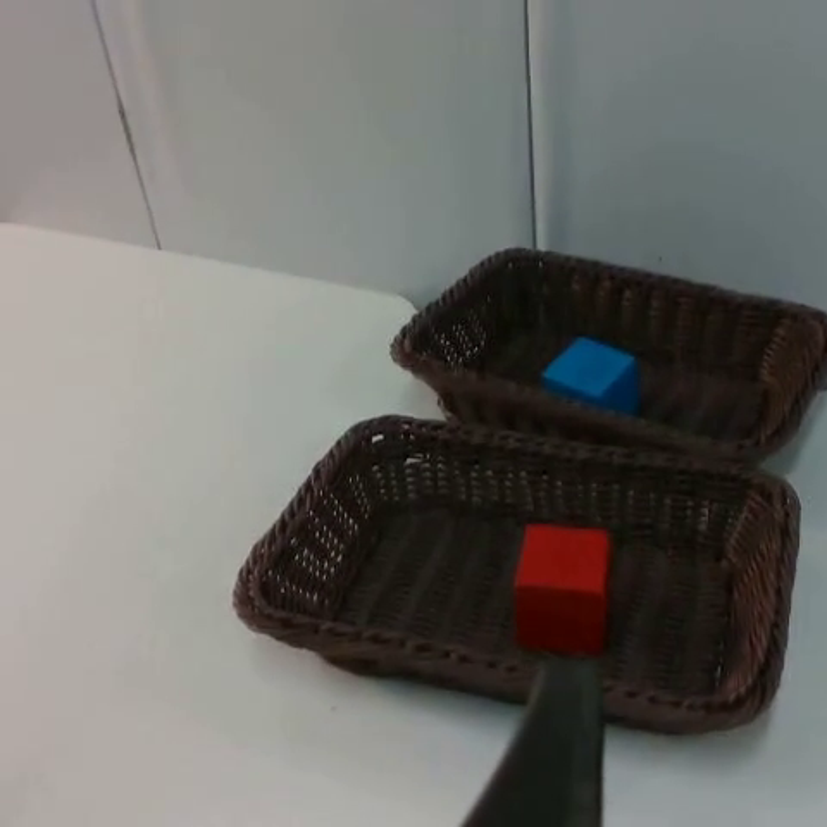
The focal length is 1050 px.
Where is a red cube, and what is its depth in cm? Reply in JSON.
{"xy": [560, 586], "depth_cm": 56.1}
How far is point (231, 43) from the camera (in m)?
0.862
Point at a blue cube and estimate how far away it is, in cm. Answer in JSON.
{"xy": [591, 371], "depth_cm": 71.9}
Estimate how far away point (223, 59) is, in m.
0.873
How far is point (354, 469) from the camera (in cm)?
66.7
